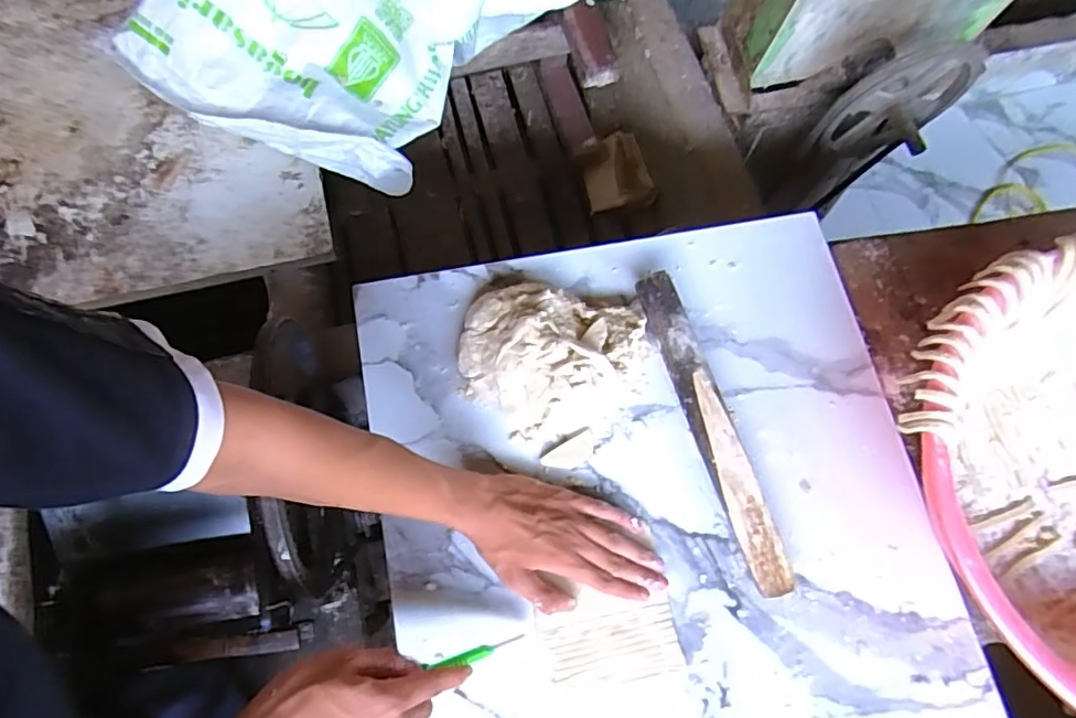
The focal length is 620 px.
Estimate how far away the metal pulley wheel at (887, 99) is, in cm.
86.8
